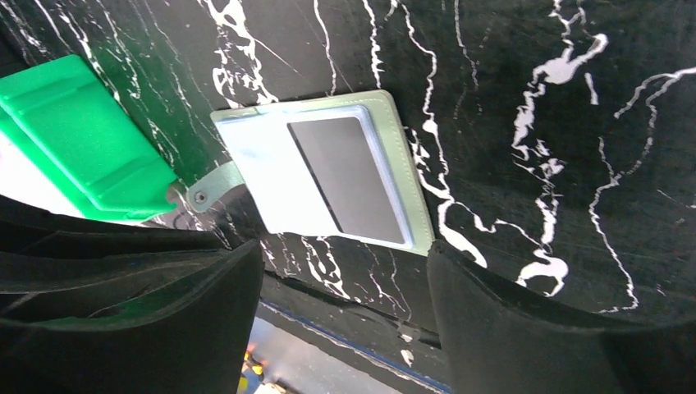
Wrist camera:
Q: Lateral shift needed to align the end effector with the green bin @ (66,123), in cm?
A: Just about 24.5cm to the left.
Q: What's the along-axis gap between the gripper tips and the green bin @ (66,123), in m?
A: 0.179m from the fingertips.
